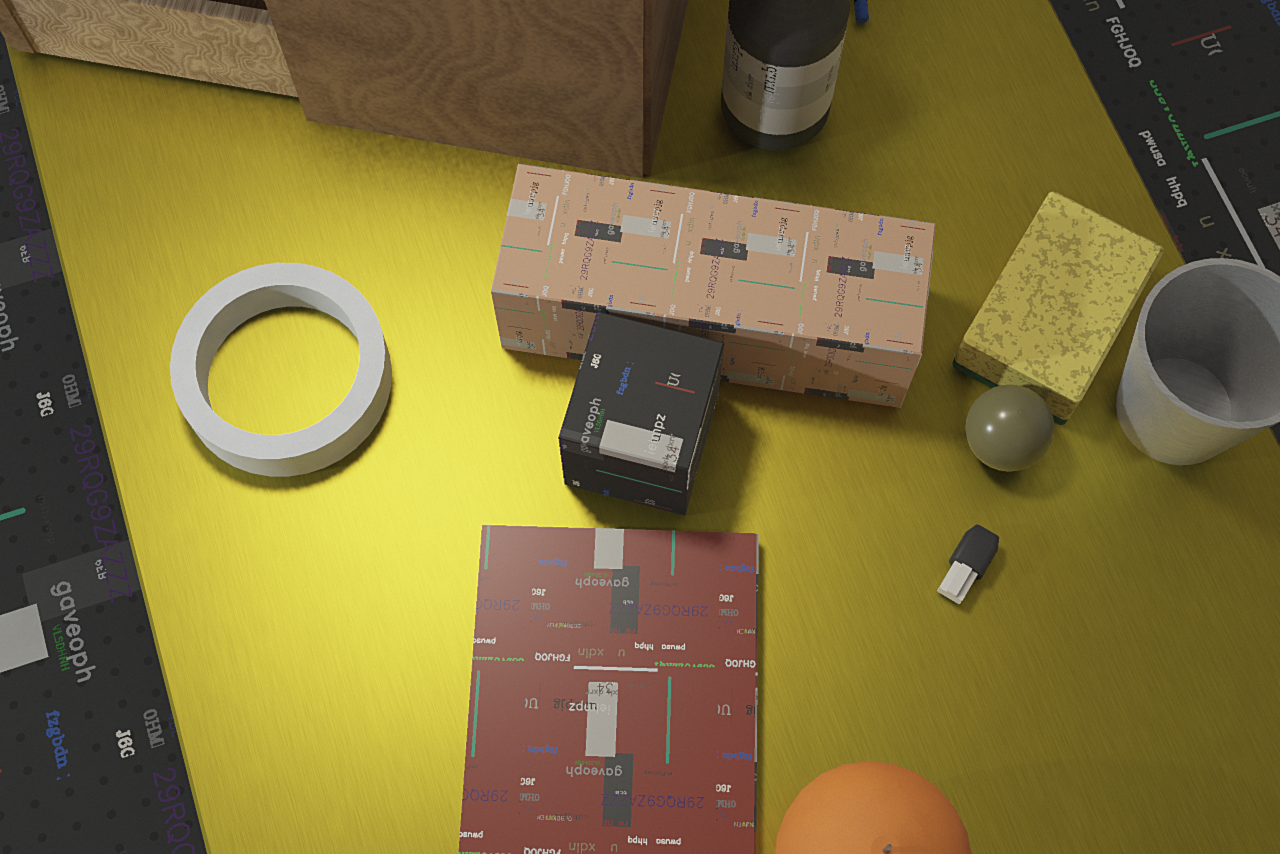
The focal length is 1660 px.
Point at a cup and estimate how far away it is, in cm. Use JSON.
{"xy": [1203, 362], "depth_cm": 78.7}
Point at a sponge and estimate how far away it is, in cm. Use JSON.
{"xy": [1058, 305], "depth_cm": 76.9}
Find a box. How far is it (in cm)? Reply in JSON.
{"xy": [718, 280], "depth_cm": 73.8}
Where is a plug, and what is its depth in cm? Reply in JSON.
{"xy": [969, 562], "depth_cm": 74.6}
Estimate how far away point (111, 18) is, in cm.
80.5
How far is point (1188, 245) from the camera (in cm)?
174.4
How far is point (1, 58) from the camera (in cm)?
182.4
